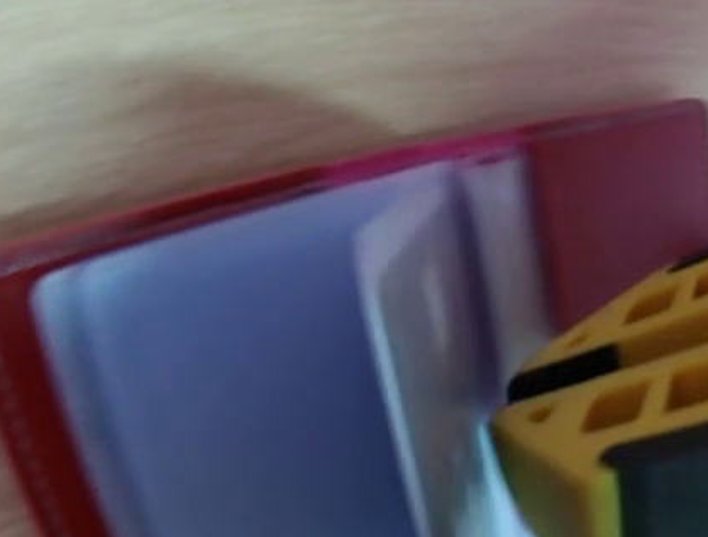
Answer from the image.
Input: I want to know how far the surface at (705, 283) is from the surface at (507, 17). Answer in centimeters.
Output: 6.2 cm.
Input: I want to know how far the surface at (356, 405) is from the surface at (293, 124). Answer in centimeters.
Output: 4.5 cm.
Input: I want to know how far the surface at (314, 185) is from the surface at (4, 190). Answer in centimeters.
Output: 4.9 cm.
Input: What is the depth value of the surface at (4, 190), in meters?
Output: 0.090 m.
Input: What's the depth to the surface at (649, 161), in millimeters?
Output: 149 mm.
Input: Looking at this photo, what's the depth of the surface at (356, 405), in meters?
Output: 0.114 m.
